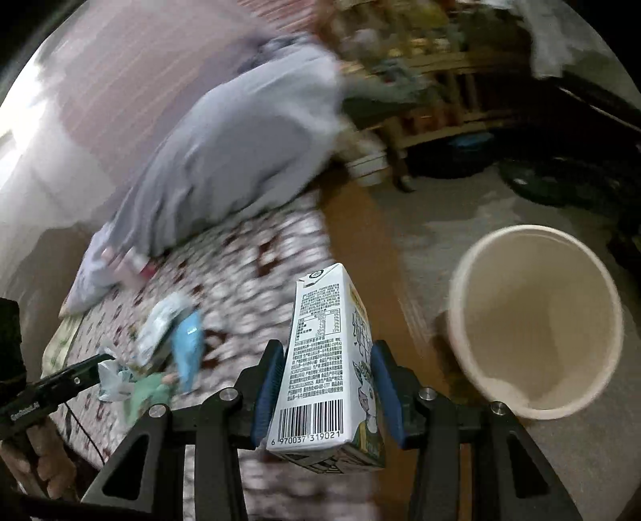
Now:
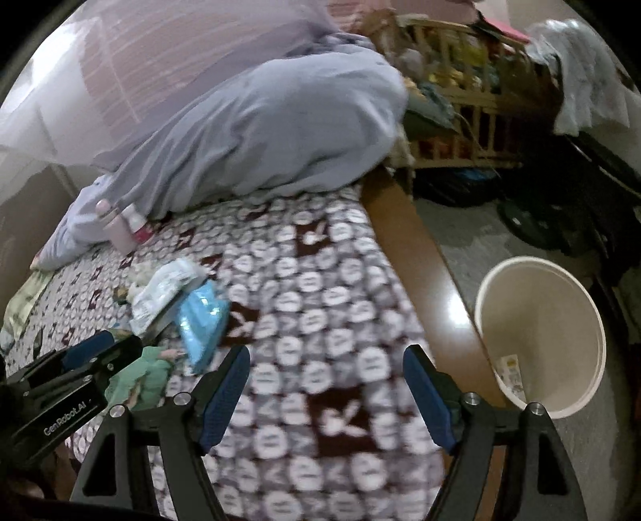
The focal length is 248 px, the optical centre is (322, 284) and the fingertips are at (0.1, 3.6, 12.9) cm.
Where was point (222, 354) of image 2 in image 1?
[201, 375]
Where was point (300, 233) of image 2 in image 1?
[262, 252]
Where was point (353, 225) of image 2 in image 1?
[302, 237]
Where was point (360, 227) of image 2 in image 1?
[310, 237]
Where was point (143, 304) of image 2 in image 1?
[145, 339]
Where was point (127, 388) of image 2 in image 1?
[137, 409]
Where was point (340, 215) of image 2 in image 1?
[291, 229]
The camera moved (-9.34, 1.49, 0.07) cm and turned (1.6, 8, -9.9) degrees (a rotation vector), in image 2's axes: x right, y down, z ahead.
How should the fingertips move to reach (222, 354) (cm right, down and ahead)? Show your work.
Match in image 1: (201, 375)
Lens distortion: too large to triangulate
Depth by eye ~ 22.8 cm
Right of the camera ~ -10.1 cm
Down from the camera ~ 7.1 cm
From the fingertips = (right, down, depth) - fingertips = (-10.1, 7.1, 22.8) - (0.1, 3.6, 12.9) = (-10.2, 3.5, 9.9) cm
Would closing now pinch that exact spot? no
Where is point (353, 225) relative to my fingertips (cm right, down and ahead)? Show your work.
Match in image 1: (302, 237)
Lens distortion: small
Corrected for the turn = (302, 237) rotated by (-1.6, -8, 9.9) degrees = (275, 238)
Shift in x = 275 - 353 = -78 px
Pixels from centre = 275 - 322 = -47 px
Depth = (focal length * move right - pixels from centre * move ahead) / shift = (248 * (-9.34) - (-47) * 0.07) / (-78) = (-2316.32 - (-3.29)) / (-78) = -2313.03 / (-78) = 29.7 cm
Right of the camera = (x - centre x) * depth / focal length = (353 - 322) * 29.7 / 248 = 3.7 cm
Down from the camera = (y - centre y) * depth / focal length = (225 - 284) * 29.7 / 248 = -7.1 cm
From the fingertips = (right, down, depth) - fingertips = (3.7, -7.1, 29.7) - (0.1, 3.6, 12.9) = (3.6, -10.7, 16.8) cm
Would closing now pinch that exact spot? no
